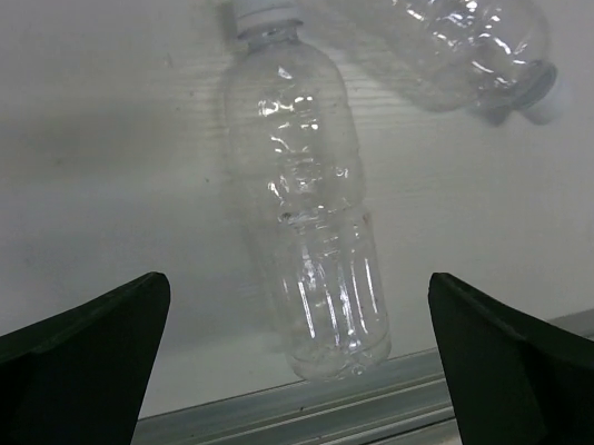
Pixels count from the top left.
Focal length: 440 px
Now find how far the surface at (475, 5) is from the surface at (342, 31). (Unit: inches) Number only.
3.0
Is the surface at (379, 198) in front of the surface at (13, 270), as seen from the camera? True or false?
False.
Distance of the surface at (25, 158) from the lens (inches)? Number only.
8.9
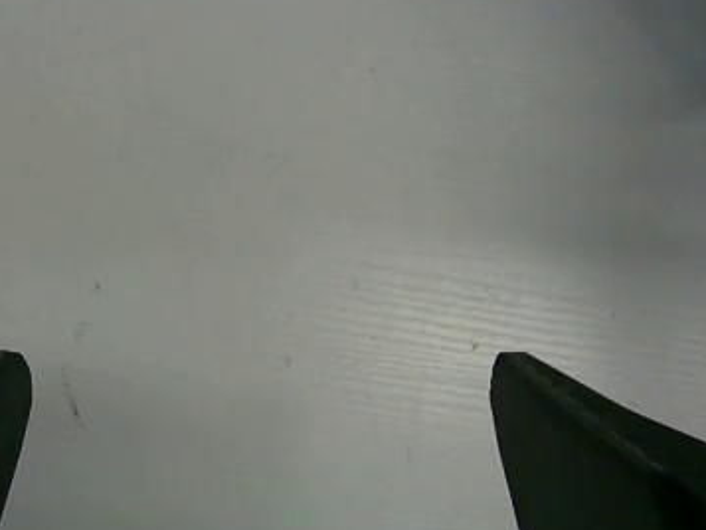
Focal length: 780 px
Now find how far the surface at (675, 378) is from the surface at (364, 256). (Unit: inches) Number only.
6.1
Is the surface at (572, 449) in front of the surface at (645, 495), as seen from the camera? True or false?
False.
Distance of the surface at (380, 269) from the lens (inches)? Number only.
14.1
